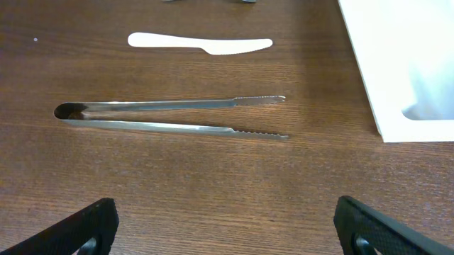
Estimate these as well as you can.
Before approaching the pale plastic knife at <218, 47>, how far must I move horizontally and vertically to be lined up in cm? Digits only. Count right and up as positive.

[-1.1, 3.9]

After a 12 cm push forward along its pointing axis, is the end effector still shy of the pale plastic knife at <218, 47>?

yes

